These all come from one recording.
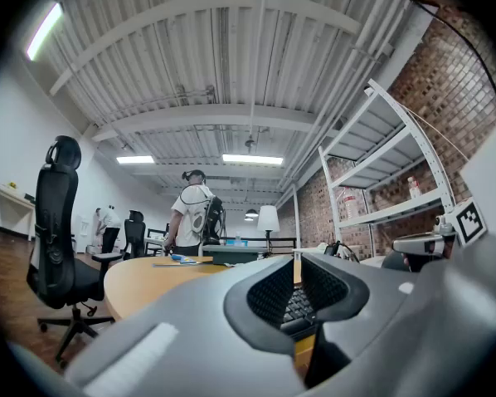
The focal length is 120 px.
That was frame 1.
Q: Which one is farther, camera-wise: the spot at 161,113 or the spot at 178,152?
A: The spot at 178,152
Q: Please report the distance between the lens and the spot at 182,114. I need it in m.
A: 1.65 meters
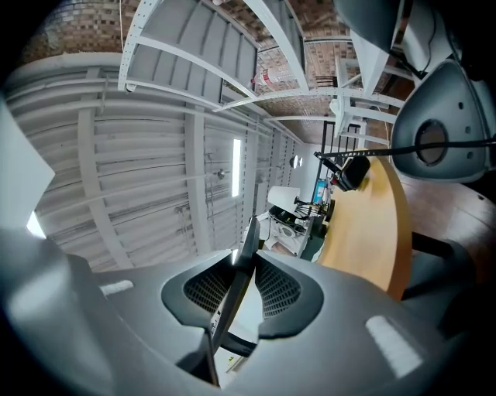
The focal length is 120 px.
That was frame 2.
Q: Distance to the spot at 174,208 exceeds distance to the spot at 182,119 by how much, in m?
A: 0.33 meters
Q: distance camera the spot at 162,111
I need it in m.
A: 1.36 meters
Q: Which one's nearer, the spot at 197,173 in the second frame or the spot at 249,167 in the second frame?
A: The spot at 197,173 in the second frame
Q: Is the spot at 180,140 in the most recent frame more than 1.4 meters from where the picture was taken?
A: Yes
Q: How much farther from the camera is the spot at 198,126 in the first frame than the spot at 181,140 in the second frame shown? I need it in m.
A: 0.41 meters
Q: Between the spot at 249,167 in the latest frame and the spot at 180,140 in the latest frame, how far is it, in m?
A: 2.10 meters
